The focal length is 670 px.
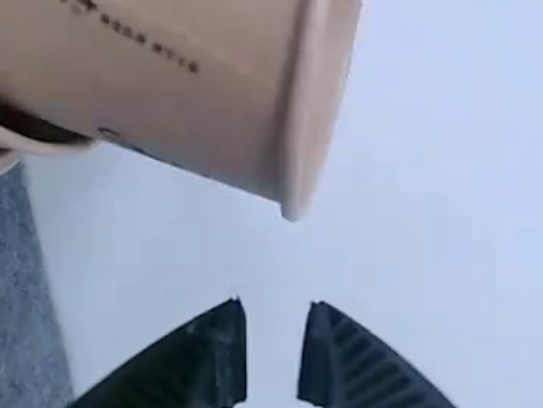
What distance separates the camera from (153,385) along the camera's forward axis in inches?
4.20

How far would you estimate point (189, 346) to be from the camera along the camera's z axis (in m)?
0.119

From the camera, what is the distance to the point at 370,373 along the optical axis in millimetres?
112

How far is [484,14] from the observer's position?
0.295m

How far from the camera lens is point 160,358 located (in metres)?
0.114

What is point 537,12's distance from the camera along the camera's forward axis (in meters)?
0.293

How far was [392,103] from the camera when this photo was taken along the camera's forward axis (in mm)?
312

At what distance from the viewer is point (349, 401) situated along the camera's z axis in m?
0.105

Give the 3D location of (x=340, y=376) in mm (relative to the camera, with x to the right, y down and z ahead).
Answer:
(11, 28, 111)

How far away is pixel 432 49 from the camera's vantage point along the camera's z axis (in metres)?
0.303
